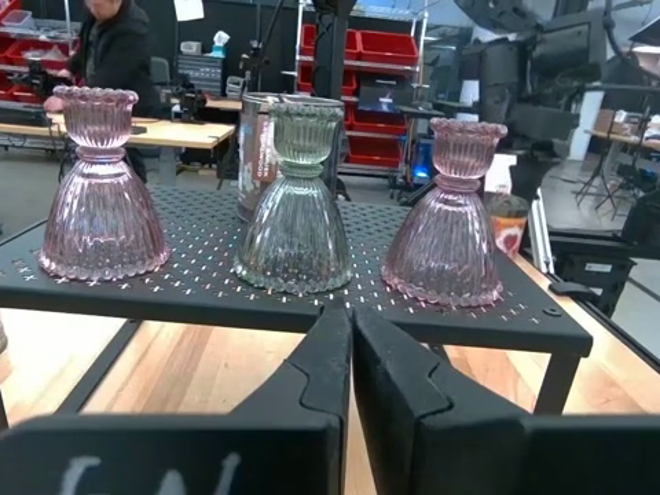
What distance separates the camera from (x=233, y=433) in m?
0.034

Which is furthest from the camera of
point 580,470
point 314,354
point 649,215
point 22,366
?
point 649,215

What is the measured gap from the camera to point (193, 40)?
11.512ft

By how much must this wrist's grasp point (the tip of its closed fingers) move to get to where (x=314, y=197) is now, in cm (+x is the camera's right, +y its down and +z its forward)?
(-1.4, -4.7, 12.5)

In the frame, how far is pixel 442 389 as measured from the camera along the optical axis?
0.065 m

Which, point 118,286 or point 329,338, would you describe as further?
point 118,286

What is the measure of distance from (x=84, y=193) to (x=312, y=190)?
11.4 cm

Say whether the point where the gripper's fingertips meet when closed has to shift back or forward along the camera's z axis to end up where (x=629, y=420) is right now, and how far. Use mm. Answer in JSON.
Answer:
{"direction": "back", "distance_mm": 72}

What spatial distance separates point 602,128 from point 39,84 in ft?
13.024

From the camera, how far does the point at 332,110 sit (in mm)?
219

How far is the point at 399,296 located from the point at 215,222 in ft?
0.504

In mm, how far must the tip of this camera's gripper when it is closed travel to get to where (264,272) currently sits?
125

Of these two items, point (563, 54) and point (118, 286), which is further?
point (563, 54)

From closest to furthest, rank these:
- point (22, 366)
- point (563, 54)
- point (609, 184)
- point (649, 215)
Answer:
point (22, 366)
point (563, 54)
point (649, 215)
point (609, 184)

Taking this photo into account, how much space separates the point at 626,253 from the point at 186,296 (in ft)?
2.685

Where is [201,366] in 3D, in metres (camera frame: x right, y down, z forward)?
(-0.111, 0.103, 0.378)

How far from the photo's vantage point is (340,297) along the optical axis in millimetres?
227

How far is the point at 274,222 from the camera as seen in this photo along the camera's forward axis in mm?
231

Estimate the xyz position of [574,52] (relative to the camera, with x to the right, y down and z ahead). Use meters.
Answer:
(0.269, -0.215, 0.502)

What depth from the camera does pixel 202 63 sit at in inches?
130.67

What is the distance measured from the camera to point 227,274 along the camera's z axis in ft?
0.787

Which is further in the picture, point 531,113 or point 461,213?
point 531,113

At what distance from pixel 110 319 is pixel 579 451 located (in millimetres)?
459

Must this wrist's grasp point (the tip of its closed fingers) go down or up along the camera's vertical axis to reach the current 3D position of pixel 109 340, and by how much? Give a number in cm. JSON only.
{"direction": "down", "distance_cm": 6.4}

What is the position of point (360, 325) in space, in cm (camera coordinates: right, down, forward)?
(0.6, 1.6, 9.3)

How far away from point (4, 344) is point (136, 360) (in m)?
0.116

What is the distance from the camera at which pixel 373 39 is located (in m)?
3.513
